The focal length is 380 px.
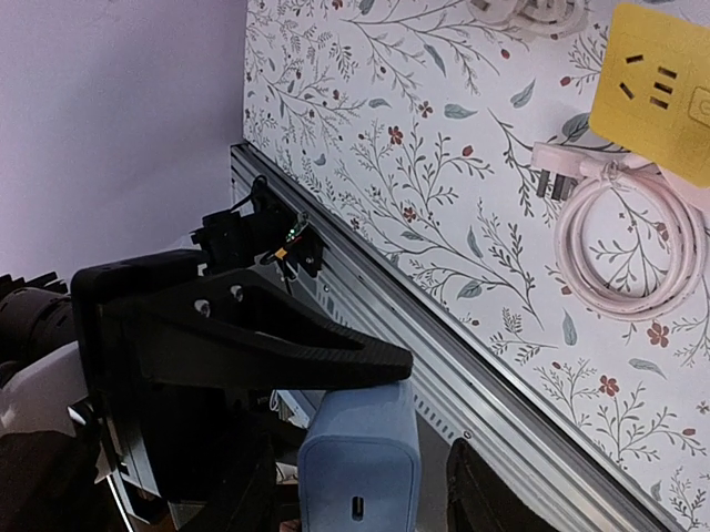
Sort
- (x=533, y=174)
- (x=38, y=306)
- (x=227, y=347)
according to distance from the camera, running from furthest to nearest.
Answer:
(x=533, y=174), (x=38, y=306), (x=227, y=347)

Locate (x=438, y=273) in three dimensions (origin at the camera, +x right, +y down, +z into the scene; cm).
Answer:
(7.8, 0.9, 35.7)

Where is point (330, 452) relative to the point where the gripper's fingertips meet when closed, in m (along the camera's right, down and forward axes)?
(-0.007, -0.012, -0.019)

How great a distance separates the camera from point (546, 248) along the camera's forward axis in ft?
0.841

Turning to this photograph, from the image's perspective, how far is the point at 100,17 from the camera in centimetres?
37.9

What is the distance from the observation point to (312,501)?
0.077m

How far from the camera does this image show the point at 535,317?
0.283 meters

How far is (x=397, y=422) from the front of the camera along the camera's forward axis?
0.080 m

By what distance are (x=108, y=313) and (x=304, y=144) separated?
1.348 feet

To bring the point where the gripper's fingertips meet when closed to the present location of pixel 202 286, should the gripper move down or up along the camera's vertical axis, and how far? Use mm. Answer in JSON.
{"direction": "up", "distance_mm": 45}

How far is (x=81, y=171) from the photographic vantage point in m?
0.498

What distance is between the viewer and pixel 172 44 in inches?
18.92

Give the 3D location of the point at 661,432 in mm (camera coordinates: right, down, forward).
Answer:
(234, 130, 205)

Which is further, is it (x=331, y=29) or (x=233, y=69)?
(x=233, y=69)

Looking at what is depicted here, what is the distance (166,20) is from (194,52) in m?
0.076

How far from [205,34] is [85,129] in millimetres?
244

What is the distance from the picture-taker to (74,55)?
0.388 m

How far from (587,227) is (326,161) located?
30.7cm

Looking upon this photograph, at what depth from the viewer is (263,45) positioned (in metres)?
0.469

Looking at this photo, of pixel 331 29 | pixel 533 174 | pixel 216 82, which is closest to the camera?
pixel 533 174

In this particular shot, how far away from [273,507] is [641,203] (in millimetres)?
246

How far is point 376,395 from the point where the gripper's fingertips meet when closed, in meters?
0.019

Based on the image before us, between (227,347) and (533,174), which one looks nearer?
(227,347)

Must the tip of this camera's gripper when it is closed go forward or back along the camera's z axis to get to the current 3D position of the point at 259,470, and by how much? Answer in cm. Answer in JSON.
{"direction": "back", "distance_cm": 2.1}

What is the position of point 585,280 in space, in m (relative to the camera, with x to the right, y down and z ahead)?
(0.160, 0.012, 0.233)

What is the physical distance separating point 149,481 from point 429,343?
1.102 feet

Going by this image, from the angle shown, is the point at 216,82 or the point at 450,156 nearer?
the point at 450,156
